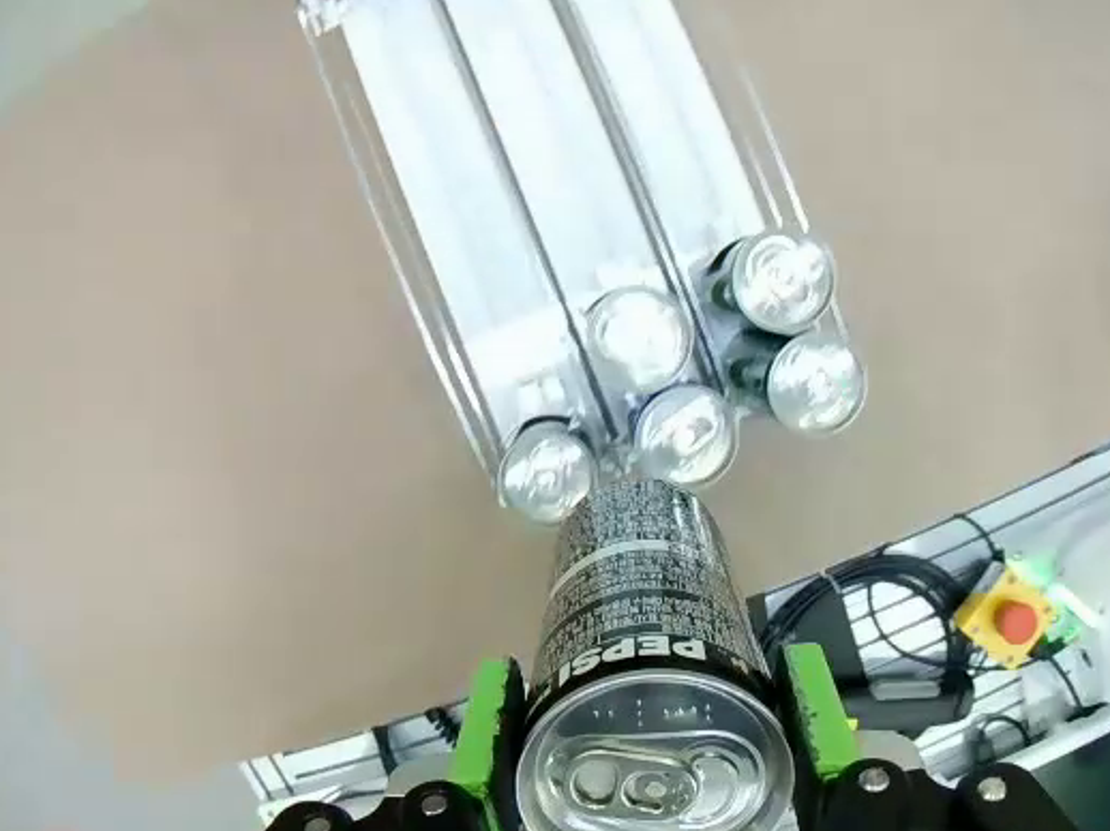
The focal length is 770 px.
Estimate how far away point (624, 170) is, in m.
0.473
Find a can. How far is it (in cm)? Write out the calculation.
Pixel: (776, 279)
Opposite edges: (728, 250), (826, 307)
Apparent span = sqrt((826 - 728)^2 + (307 - 250)^2) = 113 px
Physical span ≈ 5.6 cm
Distance = focal length * physical span / apparent span = 770 * 5.6 / 113 = 38.2 cm
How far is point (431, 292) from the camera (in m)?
0.495
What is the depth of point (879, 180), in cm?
47.9
